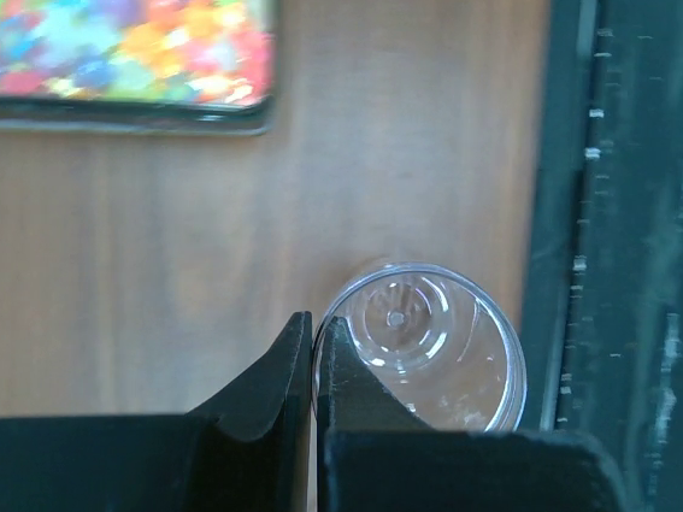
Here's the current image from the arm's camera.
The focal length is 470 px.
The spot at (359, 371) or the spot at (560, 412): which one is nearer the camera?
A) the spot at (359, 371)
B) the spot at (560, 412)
A) the spot at (359, 371)
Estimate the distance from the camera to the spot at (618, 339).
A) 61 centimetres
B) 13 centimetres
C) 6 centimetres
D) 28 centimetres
D) 28 centimetres
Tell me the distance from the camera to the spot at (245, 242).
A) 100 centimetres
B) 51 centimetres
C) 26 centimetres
C) 26 centimetres
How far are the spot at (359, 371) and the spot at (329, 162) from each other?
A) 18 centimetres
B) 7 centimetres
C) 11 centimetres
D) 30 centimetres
A) 18 centimetres
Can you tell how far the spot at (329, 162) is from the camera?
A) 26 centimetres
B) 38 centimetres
A) 26 centimetres
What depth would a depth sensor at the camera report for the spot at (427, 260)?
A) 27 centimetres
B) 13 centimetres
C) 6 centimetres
A) 27 centimetres
